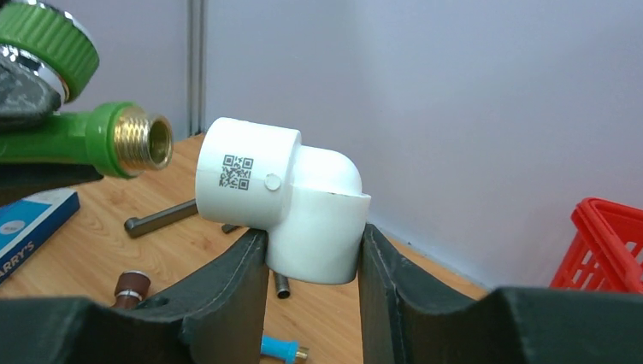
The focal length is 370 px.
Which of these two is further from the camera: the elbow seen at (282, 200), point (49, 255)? point (49, 255)
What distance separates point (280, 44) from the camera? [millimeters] about 684mm
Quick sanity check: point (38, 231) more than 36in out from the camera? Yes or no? no
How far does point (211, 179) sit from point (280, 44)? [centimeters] about 62.6cm
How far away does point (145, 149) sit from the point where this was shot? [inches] about 4.8in
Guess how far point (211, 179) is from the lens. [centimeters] about 11.4cm
